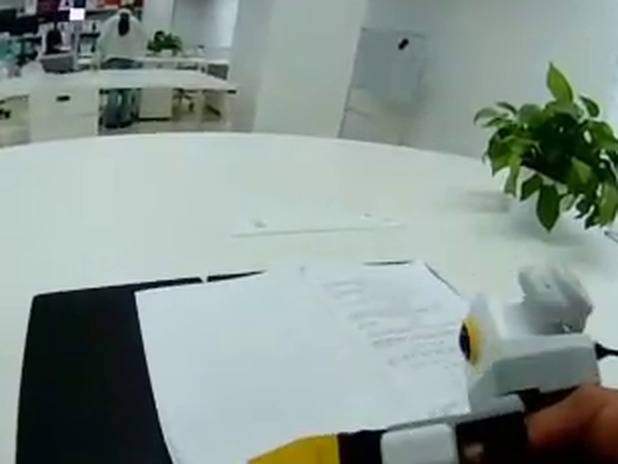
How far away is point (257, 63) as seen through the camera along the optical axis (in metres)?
2.785

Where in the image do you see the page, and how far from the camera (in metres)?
(285, 373), 0.330 metres

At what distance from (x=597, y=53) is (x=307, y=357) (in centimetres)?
273.7

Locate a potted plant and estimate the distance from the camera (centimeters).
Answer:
(557,153), 80.1 centimeters

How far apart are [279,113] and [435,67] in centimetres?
128.0

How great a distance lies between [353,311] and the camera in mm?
425

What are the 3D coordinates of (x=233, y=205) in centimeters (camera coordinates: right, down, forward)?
(-11.7, -4.4, 65.2)

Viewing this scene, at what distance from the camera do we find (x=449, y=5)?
2874mm

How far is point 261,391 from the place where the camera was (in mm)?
307

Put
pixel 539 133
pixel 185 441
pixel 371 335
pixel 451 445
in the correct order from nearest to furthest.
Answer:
pixel 451 445, pixel 185 441, pixel 371 335, pixel 539 133

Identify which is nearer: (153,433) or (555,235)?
(153,433)

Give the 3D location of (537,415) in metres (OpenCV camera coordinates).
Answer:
(0.110, 0.081, 0.164)

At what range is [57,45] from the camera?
3569 millimetres

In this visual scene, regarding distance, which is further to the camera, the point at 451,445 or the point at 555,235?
the point at 555,235

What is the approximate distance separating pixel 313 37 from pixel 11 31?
393.8 cm

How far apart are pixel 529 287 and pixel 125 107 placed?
15.928 ft

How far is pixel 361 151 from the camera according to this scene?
3.893ft

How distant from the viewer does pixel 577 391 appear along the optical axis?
16.4cm

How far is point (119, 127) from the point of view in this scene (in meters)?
4.343
